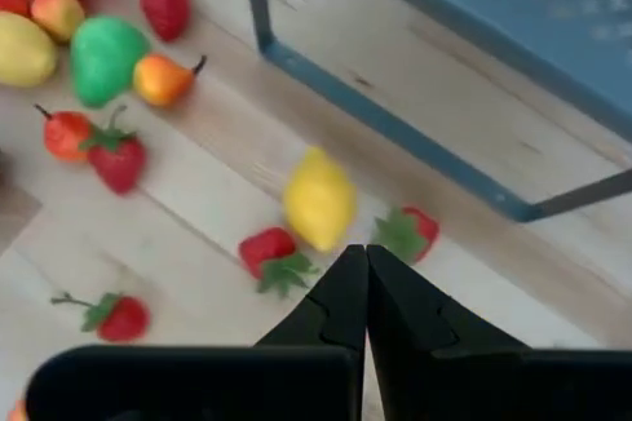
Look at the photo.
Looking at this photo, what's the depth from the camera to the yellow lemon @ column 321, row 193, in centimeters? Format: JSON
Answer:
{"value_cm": 23.8}
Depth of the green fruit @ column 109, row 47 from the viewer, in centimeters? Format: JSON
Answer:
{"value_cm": 26.7}
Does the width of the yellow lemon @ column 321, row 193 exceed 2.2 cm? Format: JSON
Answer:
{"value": true}
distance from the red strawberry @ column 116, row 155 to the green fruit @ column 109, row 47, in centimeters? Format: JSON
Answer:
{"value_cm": 7.7}
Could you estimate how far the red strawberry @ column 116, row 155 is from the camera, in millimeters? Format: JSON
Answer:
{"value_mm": 245}
